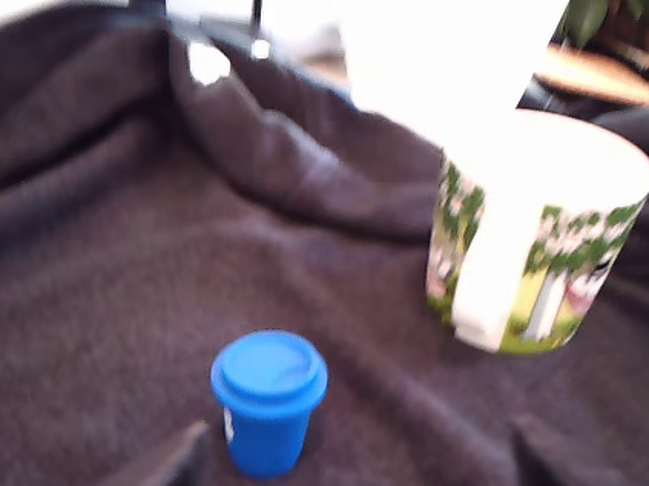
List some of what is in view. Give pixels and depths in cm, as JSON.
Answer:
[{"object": "capsule", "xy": [267, 400], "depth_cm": 19.8}, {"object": "cup", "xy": [533, 243], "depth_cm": 25.5}, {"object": "dark cloth", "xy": [19, 371], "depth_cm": 24.9}]

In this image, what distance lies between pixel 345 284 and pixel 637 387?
0.421 ft

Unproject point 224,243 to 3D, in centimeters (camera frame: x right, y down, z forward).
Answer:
(-4.8, 0.0, 33.2)

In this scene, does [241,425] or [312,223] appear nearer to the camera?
[241,425]

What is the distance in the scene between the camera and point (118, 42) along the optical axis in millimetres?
373

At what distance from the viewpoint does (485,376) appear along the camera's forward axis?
0.272 meters

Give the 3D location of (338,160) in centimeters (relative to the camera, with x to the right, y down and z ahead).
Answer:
(0.8, -4.7, 39.8)

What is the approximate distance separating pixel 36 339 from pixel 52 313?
0.051 ft

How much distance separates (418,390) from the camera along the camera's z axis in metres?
0.258

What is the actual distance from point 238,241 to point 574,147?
15.6 centimetres

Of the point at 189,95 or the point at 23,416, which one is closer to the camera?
the point at 23,416

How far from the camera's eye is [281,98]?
41.2cm

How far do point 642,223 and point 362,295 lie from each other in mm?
155

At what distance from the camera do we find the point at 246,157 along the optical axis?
0.372 metres

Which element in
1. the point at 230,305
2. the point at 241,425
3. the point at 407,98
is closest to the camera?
the point at 241,425

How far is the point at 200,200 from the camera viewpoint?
0.364 m

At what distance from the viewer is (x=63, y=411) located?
0.235 metres

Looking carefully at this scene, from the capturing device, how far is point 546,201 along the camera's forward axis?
0.814 ft
